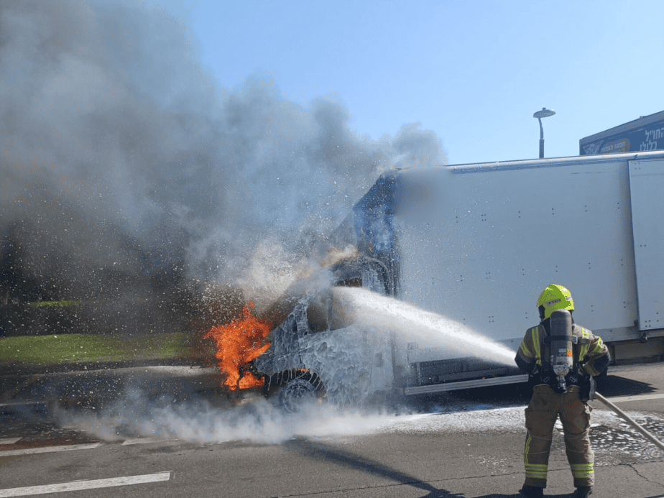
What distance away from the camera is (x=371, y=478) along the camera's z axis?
4211 mm

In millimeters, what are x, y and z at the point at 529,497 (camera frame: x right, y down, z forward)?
(1510, 1896, 3570)

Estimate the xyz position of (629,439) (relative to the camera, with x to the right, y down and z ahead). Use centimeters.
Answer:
(309, 198, 487)

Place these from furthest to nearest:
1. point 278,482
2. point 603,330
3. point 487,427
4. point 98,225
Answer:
point 98,225 > point 603,330 > point 487,427 > point 278,482

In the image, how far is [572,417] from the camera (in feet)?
11.7

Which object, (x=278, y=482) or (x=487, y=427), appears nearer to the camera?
(x=278, y=482)

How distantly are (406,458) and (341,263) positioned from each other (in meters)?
2.69

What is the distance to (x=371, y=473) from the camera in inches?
170

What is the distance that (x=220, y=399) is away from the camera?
7594 millimetres

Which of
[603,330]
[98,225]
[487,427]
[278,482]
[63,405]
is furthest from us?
[98,225]

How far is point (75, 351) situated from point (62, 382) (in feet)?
10.1

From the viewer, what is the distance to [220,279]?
15.4 m

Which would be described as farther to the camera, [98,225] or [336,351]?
[98,225]

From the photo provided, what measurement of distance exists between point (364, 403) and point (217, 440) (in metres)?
1.90

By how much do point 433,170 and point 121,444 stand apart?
5.25m

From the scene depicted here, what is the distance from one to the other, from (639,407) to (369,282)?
3.78m

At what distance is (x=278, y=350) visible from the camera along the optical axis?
19.8 ft

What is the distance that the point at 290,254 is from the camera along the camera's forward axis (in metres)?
10.7

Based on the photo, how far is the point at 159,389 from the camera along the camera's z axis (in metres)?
8.62

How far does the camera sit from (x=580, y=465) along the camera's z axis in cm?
354

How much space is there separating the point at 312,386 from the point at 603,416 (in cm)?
354

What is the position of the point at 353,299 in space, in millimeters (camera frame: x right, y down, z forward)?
(278, 659, 6137)

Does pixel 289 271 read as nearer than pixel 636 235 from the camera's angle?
No
